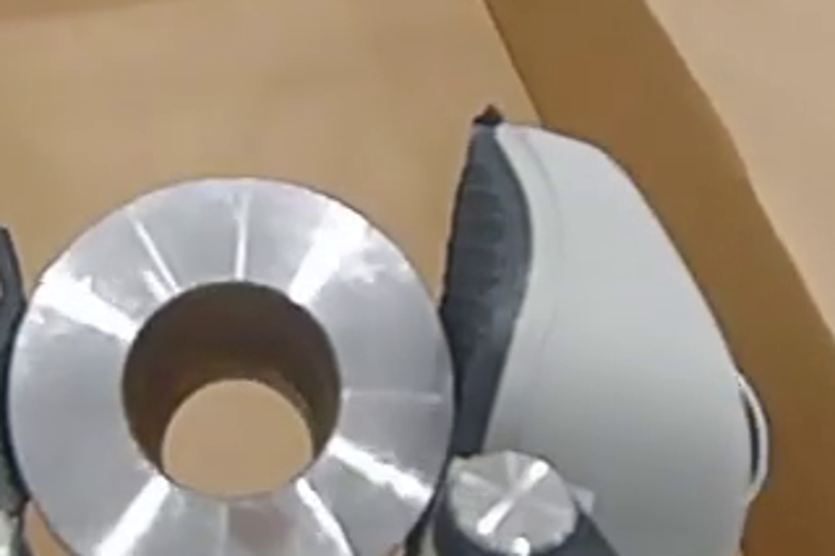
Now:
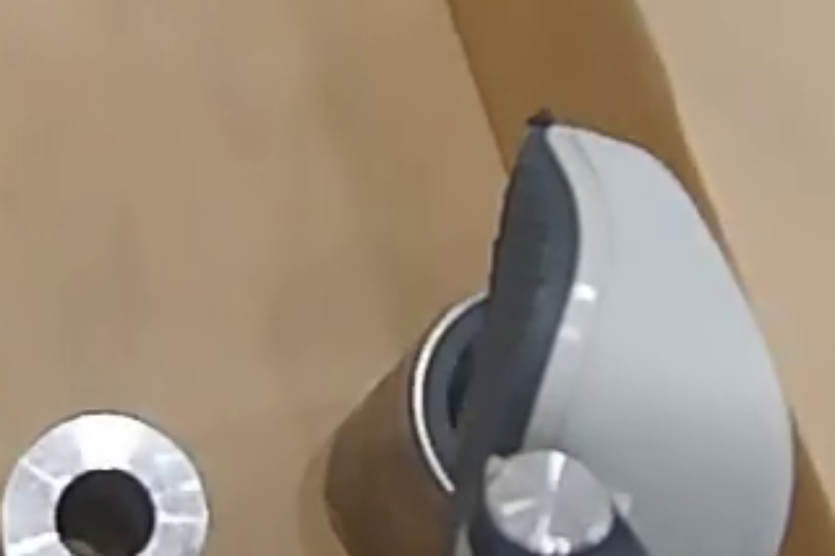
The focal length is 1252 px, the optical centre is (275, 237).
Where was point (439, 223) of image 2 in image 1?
hidden
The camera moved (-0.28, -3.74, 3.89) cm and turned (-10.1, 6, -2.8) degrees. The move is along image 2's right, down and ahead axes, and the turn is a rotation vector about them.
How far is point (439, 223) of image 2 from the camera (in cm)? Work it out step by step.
In image 1: hidden, so can't triangulate
Depth by eye ≈ 31.9 cm
